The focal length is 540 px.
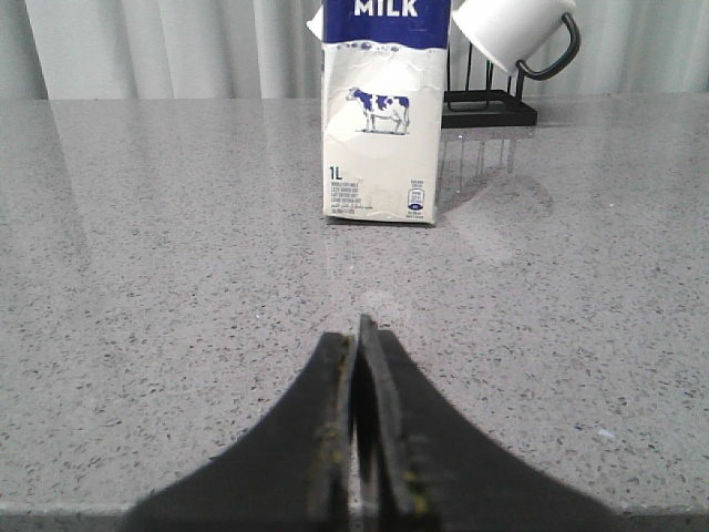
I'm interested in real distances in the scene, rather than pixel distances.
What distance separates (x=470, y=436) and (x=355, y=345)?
4.1 cm

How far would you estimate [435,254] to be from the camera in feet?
1.062

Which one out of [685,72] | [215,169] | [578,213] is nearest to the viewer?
[578,213]

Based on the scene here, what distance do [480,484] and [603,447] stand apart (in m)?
0.152

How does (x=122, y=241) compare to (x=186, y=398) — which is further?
(x=122, y=241)

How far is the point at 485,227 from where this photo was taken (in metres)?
0.356

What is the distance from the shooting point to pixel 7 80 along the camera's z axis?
74.2cm

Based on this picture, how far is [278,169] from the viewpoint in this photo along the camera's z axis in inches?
18.74

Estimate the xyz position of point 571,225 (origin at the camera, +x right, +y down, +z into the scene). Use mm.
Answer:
(141, -10, 357)

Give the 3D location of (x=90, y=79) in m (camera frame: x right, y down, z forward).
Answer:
(-0.359, -0.219, 0.741)

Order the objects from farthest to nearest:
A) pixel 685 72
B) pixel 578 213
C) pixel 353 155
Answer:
1. pixel 685 72
2. pixel 578 213
3. pixel 353 155

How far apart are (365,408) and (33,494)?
0.139 meters

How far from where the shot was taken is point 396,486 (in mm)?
68

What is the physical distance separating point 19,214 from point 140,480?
0.947 ft

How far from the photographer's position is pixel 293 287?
292 mm

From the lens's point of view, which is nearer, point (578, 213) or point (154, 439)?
point (154, 439)

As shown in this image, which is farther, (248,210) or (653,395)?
(248,210)

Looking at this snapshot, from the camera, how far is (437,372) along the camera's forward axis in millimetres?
227

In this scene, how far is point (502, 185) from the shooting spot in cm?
42.9

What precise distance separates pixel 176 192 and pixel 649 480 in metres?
0.362

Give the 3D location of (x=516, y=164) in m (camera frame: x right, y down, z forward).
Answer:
(0.140, -0.067, 0.472)

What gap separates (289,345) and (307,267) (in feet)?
0.242

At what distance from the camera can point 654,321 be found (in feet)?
0.844
